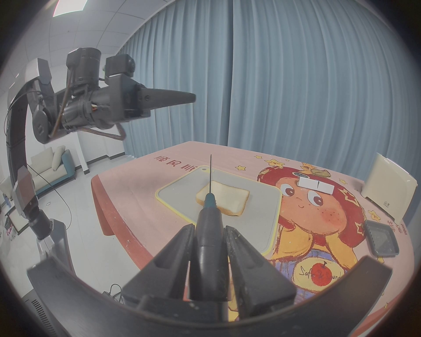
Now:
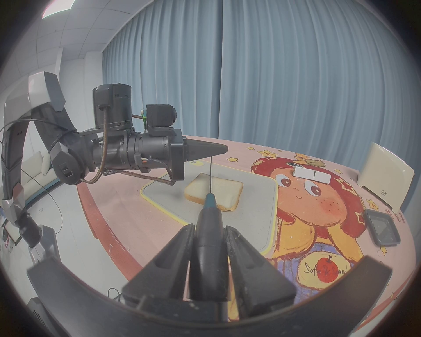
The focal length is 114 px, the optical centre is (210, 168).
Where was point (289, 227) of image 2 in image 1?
[289, 234]
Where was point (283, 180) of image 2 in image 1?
[287, 190]
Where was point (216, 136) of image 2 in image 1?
[225, 144]
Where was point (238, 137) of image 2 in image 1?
[247, 145]
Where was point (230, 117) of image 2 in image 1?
[240, 124]
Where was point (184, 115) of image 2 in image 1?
[194, 121]
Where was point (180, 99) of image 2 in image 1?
[191, 106]
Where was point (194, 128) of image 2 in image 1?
[204, 135]
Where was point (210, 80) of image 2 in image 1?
[221, 88]
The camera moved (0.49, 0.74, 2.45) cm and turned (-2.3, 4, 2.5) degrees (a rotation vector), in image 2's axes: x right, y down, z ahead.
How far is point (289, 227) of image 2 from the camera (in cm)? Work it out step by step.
In image 1: (289, 234)
Lens distortion: too large to triangulate
Depth: about 14.3 cm
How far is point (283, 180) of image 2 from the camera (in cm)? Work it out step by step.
In image 1: (287, 190)
Lens distortion: too large to triangulate
Depth: about 25.4 cm
